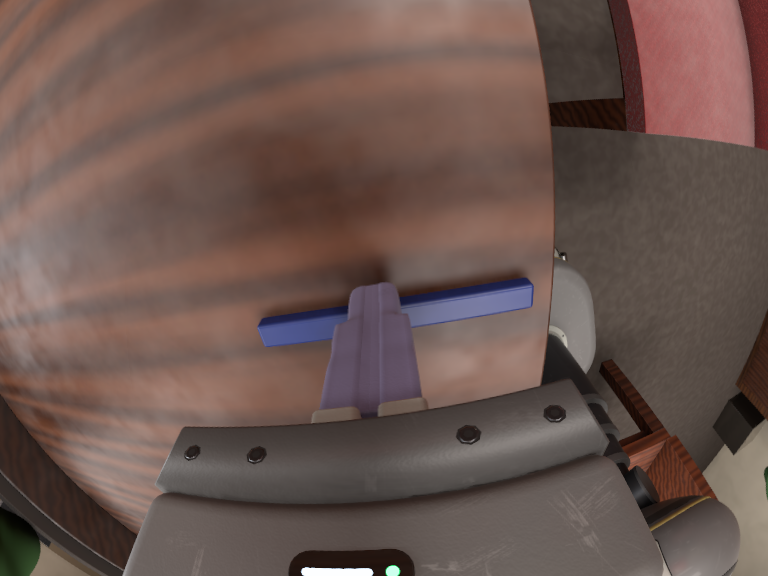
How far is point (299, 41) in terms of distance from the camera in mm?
107

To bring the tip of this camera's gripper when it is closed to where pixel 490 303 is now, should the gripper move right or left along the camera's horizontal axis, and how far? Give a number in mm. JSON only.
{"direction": "right", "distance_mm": 54}

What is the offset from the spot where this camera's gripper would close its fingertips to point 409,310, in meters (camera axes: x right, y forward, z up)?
(0.015, 0.000, 0.000)

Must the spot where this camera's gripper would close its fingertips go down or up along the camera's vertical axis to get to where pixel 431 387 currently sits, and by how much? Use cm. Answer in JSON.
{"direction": "down", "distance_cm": 4.9}

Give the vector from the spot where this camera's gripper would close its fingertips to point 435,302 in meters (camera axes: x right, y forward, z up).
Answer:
(0.027, -0.001, 0.004)

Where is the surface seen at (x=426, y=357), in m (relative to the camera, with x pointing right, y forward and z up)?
(0.024, 0.179, -0.038)

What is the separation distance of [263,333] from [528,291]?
13.3 centimetres

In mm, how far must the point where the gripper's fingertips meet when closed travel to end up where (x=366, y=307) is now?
25

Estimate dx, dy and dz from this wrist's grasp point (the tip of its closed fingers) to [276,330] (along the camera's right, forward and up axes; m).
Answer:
(-0.051, 0.004, -0.011)

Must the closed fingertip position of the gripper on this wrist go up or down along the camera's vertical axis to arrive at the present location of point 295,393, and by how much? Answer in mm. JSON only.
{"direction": "down", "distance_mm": 54}

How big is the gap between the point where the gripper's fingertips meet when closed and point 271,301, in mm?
55

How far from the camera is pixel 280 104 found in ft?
0.393

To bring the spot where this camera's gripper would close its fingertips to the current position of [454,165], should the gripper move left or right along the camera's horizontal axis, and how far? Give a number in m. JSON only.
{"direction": "right", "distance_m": 0.033}

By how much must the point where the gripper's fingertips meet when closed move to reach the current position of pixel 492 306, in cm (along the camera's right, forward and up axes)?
(5.5, 0.0, 0.2)

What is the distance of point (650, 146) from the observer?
2.614 ft

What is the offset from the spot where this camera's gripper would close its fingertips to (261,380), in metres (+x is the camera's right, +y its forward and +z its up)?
(-0.072, 0.032, -0.046)

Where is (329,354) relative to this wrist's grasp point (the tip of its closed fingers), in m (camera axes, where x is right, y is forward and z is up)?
(-0.027, 0.023, -0.026)

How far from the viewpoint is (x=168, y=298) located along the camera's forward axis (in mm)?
160
